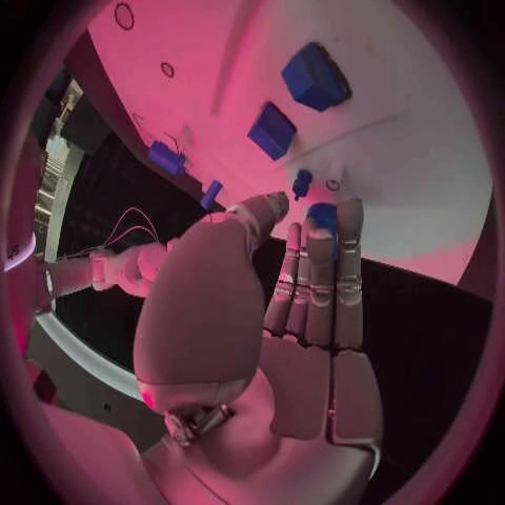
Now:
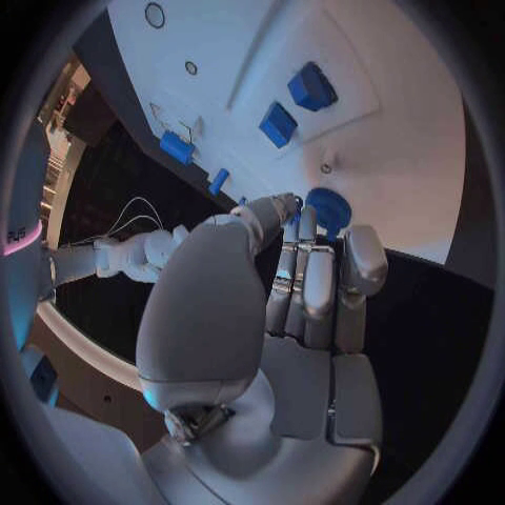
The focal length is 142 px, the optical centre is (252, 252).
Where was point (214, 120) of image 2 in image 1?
[200, 128]
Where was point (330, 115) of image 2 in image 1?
[340, 117]
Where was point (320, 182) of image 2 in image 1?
[325, 198]
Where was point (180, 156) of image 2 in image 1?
[170, 166]
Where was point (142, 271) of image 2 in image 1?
[136, 286]
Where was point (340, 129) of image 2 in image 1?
[352, 137]
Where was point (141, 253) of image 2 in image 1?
[135, 266]
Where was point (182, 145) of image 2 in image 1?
[171, 156]
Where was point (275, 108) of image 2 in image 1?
[267, 109]
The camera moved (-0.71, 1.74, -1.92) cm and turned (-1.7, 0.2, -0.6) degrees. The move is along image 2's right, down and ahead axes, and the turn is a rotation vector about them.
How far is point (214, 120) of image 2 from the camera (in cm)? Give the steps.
Match in image 1: (200, 128)
Lens distortion: too large to triangulate
Estimated depth ≈ 13.1 cm
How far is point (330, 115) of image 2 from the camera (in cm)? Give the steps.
Match in image 1: (340, 117)
Lens distortion: too large to triangulate
Estimated depth ≈ 6.3 cm
